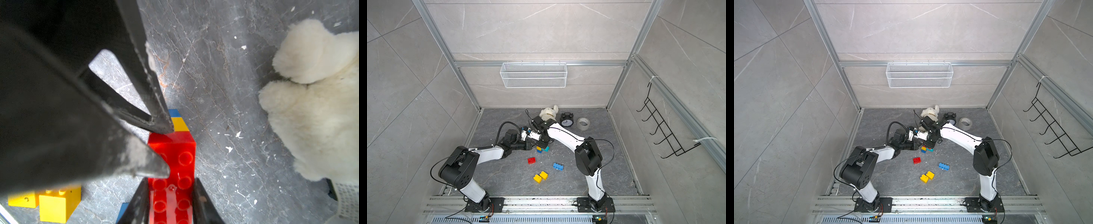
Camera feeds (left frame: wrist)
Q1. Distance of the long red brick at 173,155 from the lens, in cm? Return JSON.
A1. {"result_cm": 7.7}

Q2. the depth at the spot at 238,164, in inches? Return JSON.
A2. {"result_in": 7.7}

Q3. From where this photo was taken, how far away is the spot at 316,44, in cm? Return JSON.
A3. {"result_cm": 11.0}

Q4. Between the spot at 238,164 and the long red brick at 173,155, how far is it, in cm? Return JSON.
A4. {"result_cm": 16.4}

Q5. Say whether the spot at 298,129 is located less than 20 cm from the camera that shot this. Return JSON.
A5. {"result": true}

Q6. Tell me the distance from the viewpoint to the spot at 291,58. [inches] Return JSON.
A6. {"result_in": 4.6}

